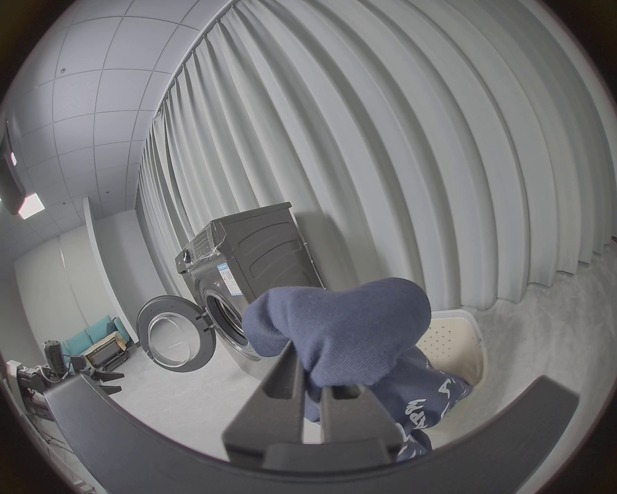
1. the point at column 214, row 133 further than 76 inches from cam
no
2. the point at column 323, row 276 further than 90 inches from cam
no
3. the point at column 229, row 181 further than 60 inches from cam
no
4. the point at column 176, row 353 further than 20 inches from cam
yes
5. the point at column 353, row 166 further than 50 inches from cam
no
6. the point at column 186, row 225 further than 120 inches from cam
no
